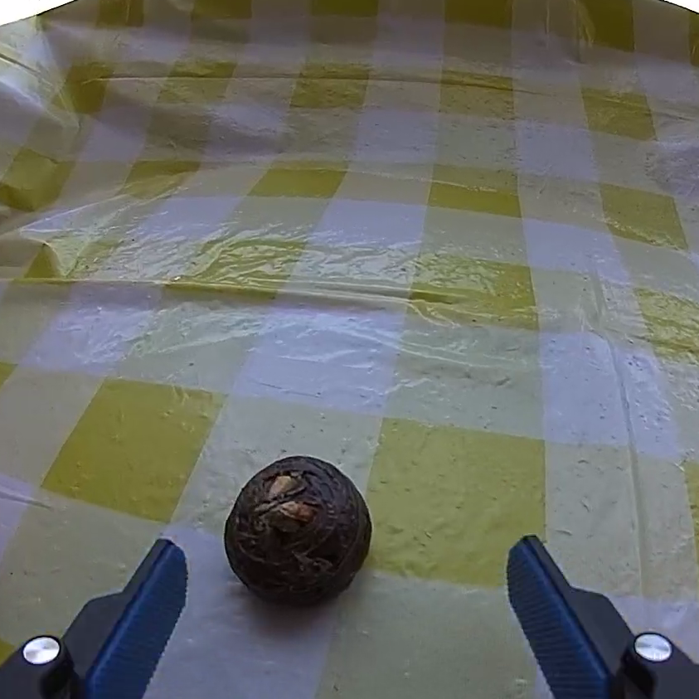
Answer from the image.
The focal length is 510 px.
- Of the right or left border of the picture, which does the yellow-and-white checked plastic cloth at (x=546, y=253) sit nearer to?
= right
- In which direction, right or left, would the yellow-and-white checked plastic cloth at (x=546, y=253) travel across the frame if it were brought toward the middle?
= left
